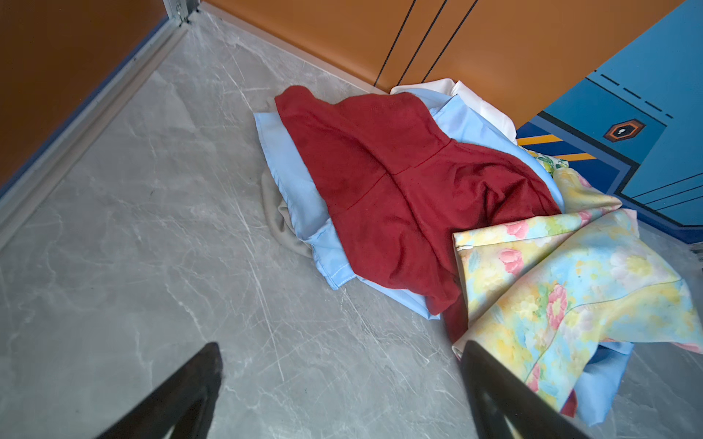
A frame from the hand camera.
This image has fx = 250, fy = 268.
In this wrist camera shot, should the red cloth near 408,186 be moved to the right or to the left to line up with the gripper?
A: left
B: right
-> A
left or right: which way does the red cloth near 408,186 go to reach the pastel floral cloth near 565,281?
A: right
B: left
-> A
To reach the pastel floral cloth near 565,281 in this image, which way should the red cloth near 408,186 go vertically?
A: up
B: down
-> B
